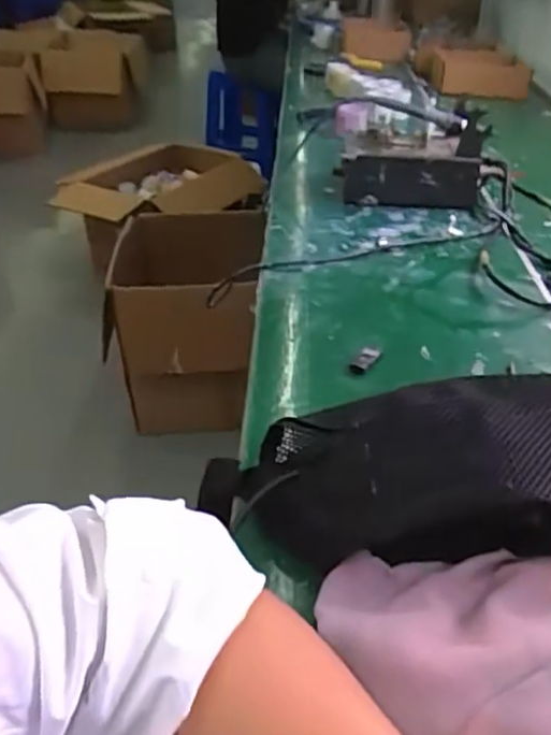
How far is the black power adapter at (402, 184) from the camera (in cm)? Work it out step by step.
Edges: (342, 179), (478, 185)
Real size ≈ 17.8 cm
Size in pixels = √((478 - 342)² + (185 - 179)²) = 136 px
Focal length ≈ 660 px
Depth = focal length · real size / size in pixels = 660 · 17.8 / 136 = 86.4 cm
